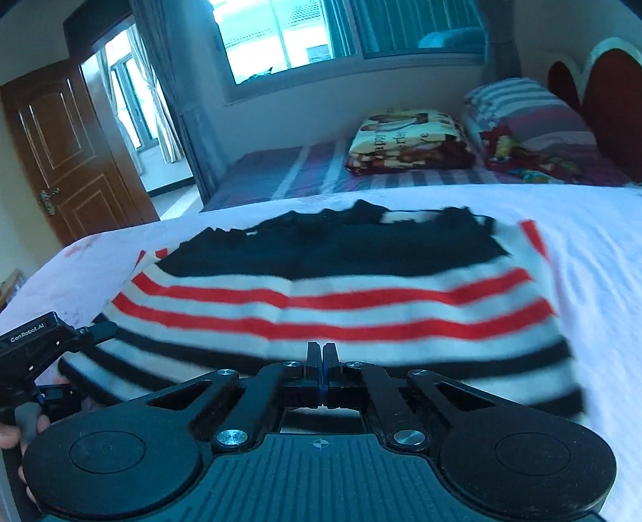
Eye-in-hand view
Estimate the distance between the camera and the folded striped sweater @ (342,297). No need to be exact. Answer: ~9 inches
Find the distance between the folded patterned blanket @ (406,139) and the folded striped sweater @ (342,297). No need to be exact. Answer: ~38 inches
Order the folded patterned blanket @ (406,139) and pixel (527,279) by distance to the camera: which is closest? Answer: pixel (527,279)
